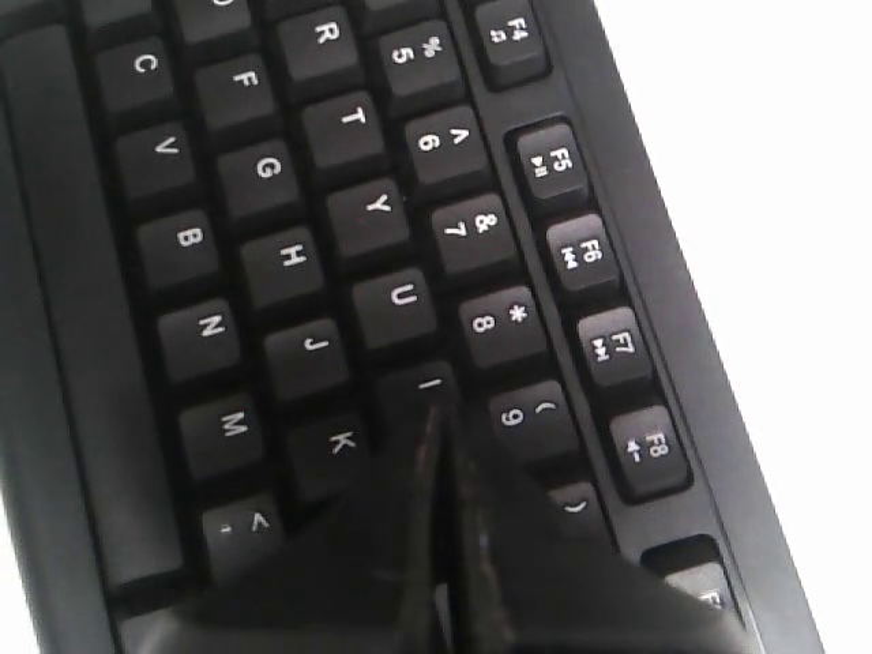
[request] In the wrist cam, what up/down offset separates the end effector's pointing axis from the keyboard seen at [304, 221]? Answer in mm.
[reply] 41 up
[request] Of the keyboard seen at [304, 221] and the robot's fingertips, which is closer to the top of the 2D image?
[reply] the keyboard seen at [304, 221]
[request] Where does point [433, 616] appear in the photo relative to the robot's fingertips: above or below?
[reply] below
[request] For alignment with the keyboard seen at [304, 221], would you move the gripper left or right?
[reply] left
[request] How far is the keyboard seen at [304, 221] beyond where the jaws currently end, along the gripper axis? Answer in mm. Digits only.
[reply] 33
